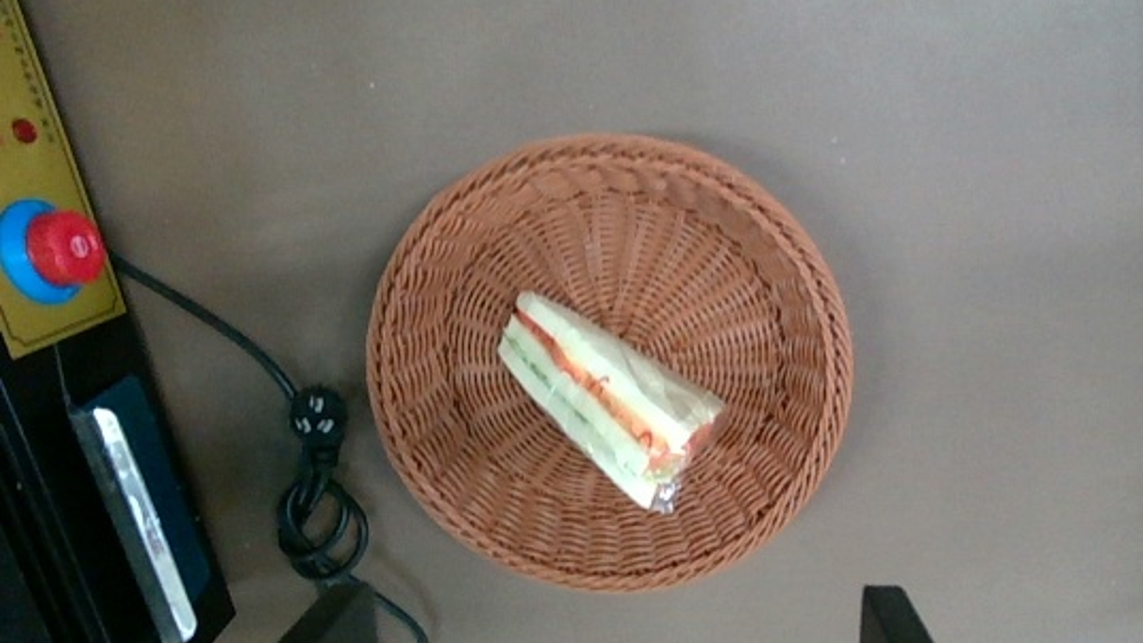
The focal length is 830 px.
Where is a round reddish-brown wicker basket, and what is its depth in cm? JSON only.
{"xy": [645, 235], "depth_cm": 51.7}
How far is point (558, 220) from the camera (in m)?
0.52
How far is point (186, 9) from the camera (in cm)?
48.8
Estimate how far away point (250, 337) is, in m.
0.55
